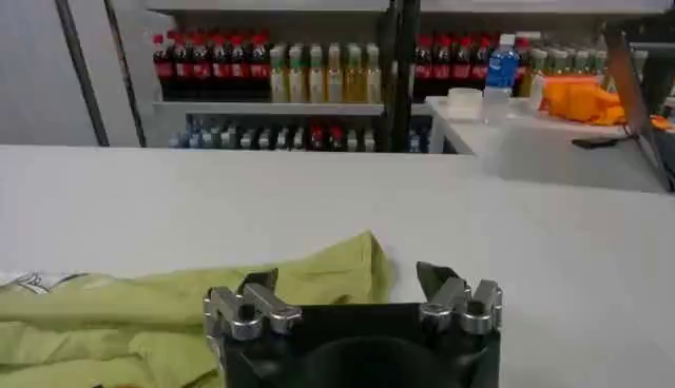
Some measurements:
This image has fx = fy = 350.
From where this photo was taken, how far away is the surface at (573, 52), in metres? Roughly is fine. 1.31 m.
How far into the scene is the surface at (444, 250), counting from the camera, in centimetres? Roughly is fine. 39 cm.
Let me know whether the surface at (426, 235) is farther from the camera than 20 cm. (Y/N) Y.
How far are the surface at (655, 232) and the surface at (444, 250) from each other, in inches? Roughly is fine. 11 in.
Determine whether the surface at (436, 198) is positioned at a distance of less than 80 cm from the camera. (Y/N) Y.
